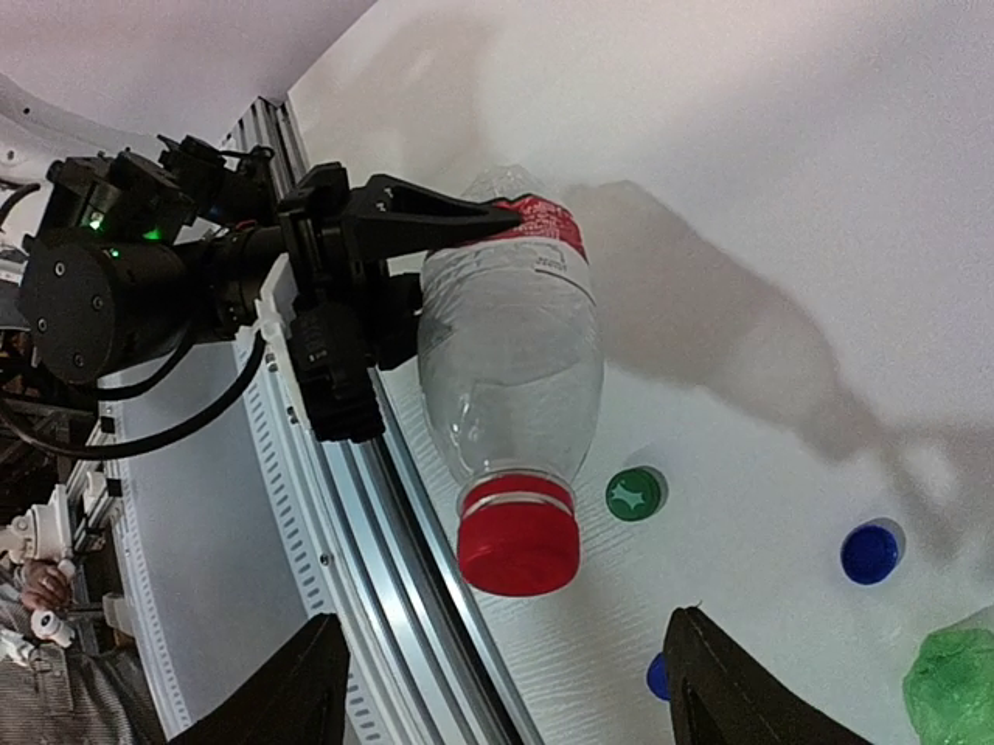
If I widen the canvas only on the side where the green cap at (637,492) lies relative to the gripper, do I extend the left or right edge? right
To get the red label at (544,218) sharp after focusing on the round red plastic cap at (519,547), would the focus have to move closer in? no
Pulled directly away from the camera, would the round red plastic cap at (519,547) lead the way ahead of the red label at (544,218)? no
